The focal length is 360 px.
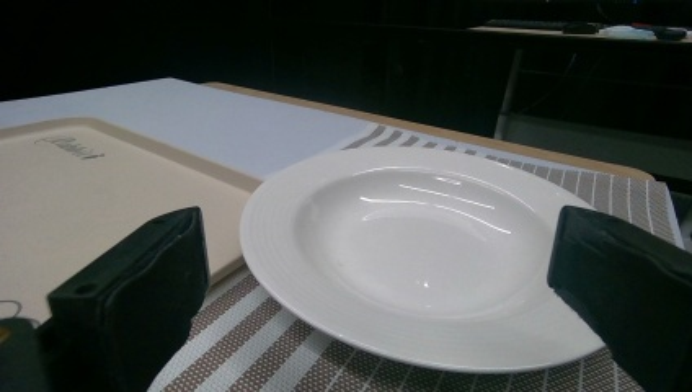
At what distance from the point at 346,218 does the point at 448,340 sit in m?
0.126

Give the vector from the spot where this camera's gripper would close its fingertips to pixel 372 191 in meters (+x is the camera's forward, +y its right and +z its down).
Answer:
(0.160, 0.012, -0.009)

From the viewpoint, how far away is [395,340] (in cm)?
13.5

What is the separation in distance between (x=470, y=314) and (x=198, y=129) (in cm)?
38.7

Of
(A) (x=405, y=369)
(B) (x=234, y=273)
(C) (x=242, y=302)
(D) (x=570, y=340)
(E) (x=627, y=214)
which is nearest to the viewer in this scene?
(D) (x=570, y=340)

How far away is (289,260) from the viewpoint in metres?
0.178

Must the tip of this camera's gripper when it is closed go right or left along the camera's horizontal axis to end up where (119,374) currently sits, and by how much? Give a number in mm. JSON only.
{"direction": "left", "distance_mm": 45}

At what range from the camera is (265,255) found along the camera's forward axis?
17.6 cm

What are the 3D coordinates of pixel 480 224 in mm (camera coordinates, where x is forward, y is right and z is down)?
(236, 90, 19)

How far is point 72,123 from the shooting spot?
16.82 inches

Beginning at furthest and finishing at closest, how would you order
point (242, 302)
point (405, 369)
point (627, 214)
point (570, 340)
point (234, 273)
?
point (627, 214) → point (234, 273) → point (242, 302) → point (405, 369) → point (570, 340)

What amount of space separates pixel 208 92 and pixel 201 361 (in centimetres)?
54.5

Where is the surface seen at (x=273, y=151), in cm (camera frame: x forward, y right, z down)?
(38.5, -7.8, -4.8)

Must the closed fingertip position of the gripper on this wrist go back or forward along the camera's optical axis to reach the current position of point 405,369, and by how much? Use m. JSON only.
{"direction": "forward", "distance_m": 0.047}

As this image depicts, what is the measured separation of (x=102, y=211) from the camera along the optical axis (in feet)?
0.869

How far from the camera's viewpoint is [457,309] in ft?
0.607

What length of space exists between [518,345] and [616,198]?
247 mm

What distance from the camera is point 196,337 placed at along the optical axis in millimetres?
171

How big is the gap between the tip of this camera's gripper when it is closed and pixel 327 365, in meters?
0.087

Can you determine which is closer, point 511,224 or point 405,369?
point 405,369

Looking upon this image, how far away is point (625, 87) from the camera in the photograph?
1397 mm

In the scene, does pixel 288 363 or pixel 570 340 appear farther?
pixel 288 363

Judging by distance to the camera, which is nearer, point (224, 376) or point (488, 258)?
point (224, 376)

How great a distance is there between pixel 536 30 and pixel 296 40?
94.6 centimetres

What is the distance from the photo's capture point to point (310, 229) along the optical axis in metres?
0.223

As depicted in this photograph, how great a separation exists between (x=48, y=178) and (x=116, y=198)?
8.2 cm

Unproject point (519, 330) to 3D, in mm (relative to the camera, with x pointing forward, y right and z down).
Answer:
(146, 72, 56)
